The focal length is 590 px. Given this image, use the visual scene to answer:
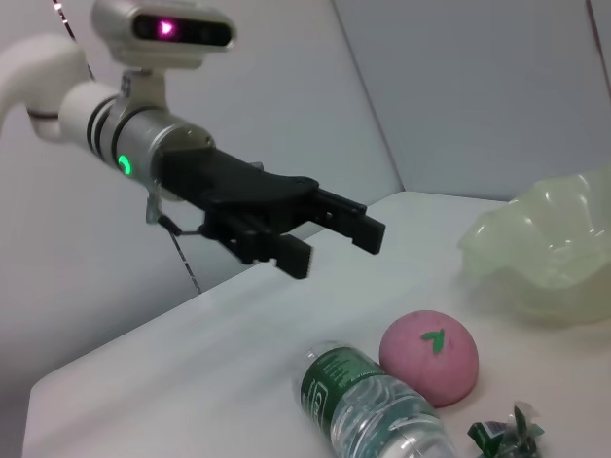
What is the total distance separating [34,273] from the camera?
0.804 m

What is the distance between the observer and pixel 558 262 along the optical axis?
0.535 m

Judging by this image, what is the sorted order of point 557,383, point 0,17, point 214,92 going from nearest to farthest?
1. point 557,383
2. point 0,17
3. point 214,92

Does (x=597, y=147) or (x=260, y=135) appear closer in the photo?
(x=597, y=147)

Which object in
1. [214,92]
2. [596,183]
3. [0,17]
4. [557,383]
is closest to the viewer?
[557,383]

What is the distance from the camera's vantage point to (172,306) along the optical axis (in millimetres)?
888

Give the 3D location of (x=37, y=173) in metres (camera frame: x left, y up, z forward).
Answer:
(0.353, 0.073, 0.786)

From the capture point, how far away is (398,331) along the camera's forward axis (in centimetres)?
41.9

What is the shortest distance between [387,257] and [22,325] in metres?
0.502

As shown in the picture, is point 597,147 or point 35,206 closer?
point 597,147

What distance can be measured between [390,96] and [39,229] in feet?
1.702

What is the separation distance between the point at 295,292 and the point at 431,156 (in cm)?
28.5

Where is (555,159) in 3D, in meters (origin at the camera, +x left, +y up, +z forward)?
(-0.264, 0.073, 0.628)

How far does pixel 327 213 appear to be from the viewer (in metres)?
0.402

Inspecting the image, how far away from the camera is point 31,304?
80.9 cm

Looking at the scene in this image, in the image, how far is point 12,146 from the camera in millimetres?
769

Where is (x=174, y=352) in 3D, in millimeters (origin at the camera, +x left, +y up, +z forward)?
(153, -144, 691)

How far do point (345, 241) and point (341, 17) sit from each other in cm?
32.9

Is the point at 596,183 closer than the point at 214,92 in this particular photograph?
Yes

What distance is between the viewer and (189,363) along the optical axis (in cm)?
64.6

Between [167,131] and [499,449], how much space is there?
0.933 feet

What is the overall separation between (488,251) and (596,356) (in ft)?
0.496

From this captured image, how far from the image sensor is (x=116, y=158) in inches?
16.47
